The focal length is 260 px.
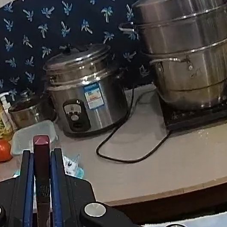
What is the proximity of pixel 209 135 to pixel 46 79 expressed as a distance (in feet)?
1.76

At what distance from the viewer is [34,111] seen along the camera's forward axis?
100.0cm

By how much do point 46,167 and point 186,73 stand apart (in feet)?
2.00

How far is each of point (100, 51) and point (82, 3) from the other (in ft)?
0.89

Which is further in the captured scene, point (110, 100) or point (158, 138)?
point (110, 100)

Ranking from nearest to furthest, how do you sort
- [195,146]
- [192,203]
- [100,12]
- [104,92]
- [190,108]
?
1. [192,203]
2. [195,146]
3. [190,108]
4. [104,92]
5. [100,12]

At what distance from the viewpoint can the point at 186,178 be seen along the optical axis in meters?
0.56

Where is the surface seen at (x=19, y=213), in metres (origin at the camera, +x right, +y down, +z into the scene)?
(-0.029, 0.033, 0.078)

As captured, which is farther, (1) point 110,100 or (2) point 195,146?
(1) point 110,100

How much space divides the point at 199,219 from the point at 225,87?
1.245ft

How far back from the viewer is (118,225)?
74 mm

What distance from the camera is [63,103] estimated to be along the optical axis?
0.82m

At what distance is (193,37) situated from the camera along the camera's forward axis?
62.5 centimetres

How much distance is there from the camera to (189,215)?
0.58 m

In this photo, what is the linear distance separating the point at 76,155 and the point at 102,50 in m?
0.33

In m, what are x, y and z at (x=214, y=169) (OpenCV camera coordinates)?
(0.230, 0.124, 0.559)

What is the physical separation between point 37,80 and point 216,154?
0.82 m

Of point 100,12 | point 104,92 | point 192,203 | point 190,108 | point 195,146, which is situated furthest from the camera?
point 100,12

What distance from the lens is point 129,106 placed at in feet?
3.33

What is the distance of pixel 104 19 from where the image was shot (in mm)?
974

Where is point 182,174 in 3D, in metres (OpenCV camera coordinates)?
(0.161, 0.136, 0.577)

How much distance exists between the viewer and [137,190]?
571 mm

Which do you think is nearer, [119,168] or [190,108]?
[119,168]
